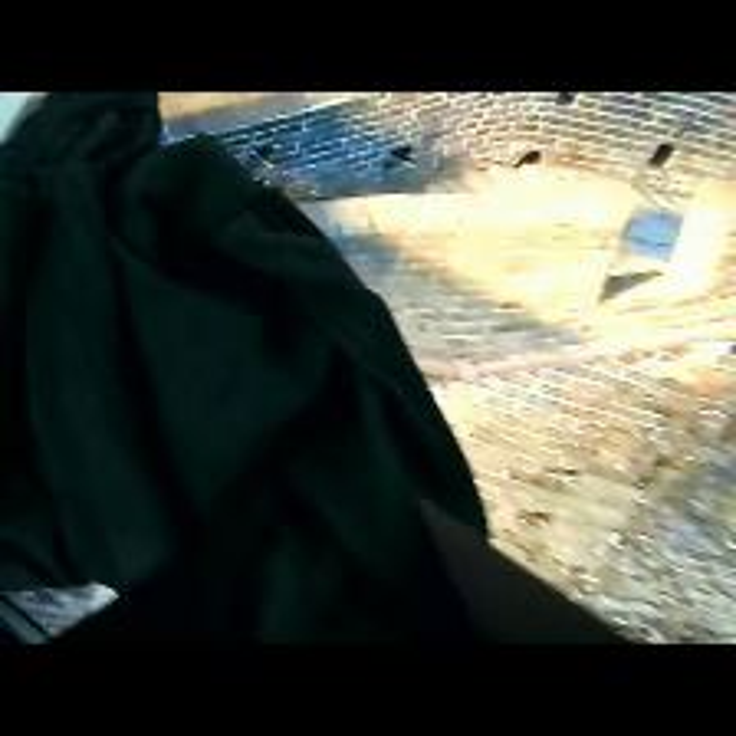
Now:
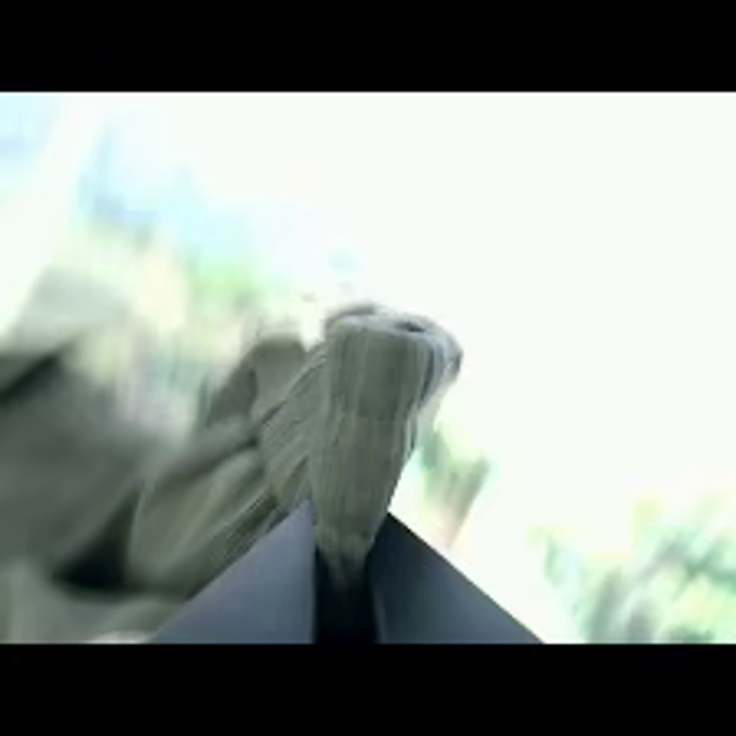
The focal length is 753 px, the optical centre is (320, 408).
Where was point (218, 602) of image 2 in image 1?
on the gripper
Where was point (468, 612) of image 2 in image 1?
on the gripper
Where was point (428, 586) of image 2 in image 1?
on the gripper
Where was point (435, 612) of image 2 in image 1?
on the gripper
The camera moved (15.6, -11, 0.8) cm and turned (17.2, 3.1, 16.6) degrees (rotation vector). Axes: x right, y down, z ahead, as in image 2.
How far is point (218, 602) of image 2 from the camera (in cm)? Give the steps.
Match in image 1: it moves with the camera, so can't triangulate
Estimated depth ≈ 10.9 cm
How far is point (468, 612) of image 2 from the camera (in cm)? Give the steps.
Match in image 1: it moves with the camera, so can't triangulate
Estimated depth ≈ 11.6 cm
